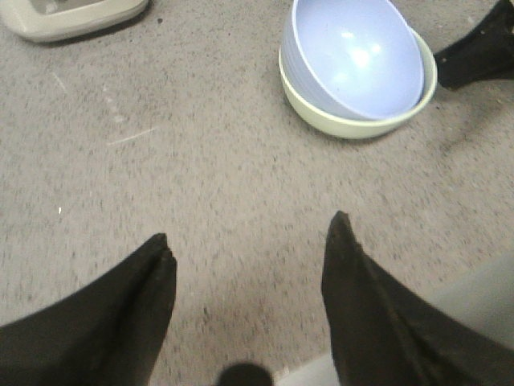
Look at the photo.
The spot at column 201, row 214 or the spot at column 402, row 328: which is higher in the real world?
The spot at column 402, row 328

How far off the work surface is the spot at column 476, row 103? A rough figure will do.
Approx. 0 cm

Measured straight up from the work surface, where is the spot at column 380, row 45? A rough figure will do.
Approx. 3 cm

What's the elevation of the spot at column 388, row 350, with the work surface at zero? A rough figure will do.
Approx. 22 cm

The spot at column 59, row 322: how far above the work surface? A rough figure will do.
Approx. 23 cm

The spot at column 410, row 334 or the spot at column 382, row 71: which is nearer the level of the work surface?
The spot at column 382, row 71

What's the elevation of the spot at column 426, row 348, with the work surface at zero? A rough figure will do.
Approx. 23 cm

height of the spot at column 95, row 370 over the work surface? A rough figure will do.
Approx. 22 cm

